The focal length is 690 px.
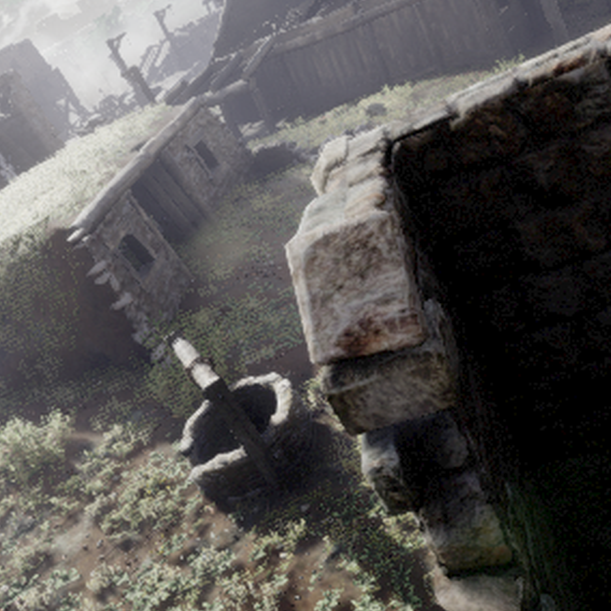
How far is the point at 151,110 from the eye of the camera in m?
18.9

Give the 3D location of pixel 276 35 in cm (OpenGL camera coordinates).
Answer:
(-124, 1134, -2896)

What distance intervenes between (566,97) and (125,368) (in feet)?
35.8

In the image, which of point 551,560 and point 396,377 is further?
point 551,560

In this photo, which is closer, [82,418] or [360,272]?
[360,272]

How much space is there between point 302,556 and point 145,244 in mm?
8324

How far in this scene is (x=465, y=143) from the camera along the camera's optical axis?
13.5ft

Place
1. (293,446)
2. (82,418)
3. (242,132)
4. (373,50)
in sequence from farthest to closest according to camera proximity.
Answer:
1. (242,132)
2. (373,50)
3. (82,418)
4. (293,446)

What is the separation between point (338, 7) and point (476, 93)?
25379 millimetres

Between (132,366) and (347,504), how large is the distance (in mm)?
5883

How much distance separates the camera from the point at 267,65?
30215 millimetres

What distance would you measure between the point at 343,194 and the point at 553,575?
2836mm

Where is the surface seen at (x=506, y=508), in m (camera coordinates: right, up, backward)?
(1.05, -1.06, -3.61)

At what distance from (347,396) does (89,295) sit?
10.8 meters

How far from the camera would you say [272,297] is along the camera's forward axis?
14.4 m

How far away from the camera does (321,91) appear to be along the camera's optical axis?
29358 mm

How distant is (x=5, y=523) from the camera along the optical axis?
1072cm

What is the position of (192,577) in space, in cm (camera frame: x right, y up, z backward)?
(-144, -346, -871)

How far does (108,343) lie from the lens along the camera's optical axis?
13273 mm

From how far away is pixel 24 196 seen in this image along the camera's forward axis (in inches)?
612

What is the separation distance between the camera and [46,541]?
10.1 meters

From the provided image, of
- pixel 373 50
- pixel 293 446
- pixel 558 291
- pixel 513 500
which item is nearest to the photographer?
pixel 513 500

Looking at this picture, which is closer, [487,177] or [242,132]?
[487,177]
